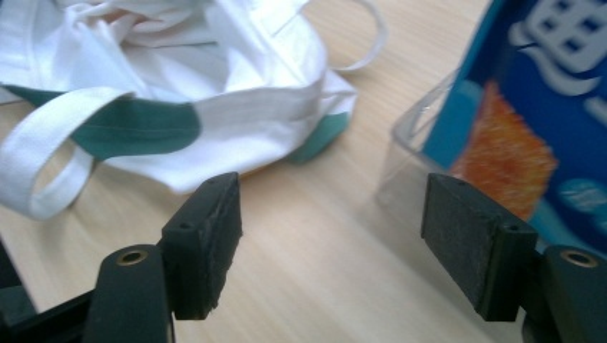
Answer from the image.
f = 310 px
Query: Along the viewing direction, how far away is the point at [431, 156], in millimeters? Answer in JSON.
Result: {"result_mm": 230}
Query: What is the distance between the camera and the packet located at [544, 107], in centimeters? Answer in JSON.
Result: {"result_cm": 12.7}
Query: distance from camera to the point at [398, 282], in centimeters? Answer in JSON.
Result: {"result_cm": 20.7}
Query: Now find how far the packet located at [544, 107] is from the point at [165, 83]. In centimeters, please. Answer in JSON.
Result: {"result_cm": 30.7}
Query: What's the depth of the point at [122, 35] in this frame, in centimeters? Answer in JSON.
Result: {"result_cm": 31.3}
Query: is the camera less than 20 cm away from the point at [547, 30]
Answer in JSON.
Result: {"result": true}
